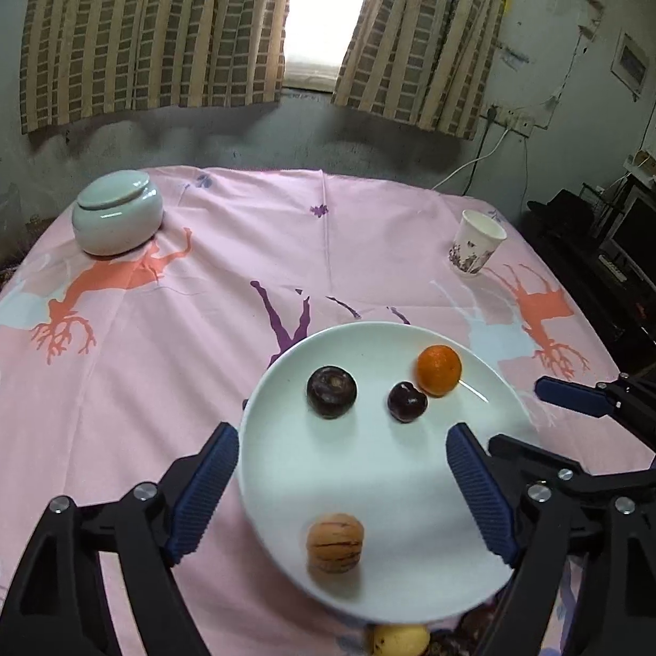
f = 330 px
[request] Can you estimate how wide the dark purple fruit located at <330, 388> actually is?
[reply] 4.1 cm
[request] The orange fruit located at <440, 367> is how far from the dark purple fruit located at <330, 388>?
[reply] 9.9 cm
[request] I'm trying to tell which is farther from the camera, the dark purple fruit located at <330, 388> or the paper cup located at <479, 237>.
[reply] the paper cup
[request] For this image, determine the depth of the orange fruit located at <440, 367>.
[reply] 27.9 cm
